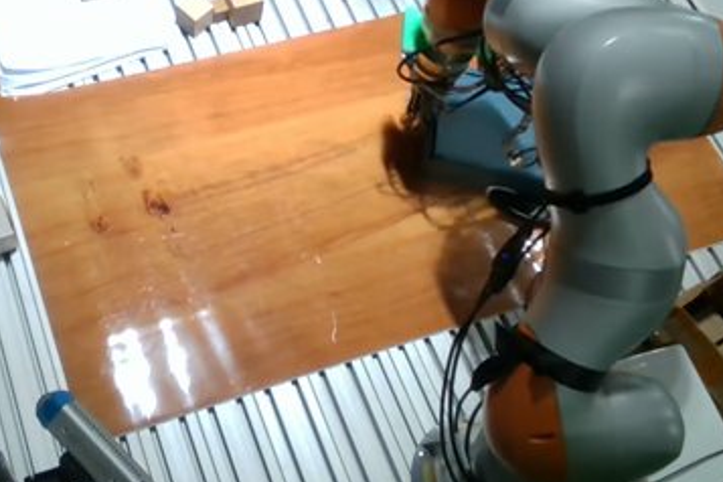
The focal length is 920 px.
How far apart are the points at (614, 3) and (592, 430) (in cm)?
45.0
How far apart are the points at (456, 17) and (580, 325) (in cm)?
49.6
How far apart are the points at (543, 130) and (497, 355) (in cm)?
26.3
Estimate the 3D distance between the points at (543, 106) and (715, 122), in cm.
16.2
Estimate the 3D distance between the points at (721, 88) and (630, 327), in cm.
24.7
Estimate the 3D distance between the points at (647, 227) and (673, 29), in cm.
18.9
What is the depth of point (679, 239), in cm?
91.0
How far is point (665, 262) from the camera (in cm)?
90.5
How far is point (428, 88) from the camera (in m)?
1.44
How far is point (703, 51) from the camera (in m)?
0.85
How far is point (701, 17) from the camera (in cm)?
87.8
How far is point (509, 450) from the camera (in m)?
0.97
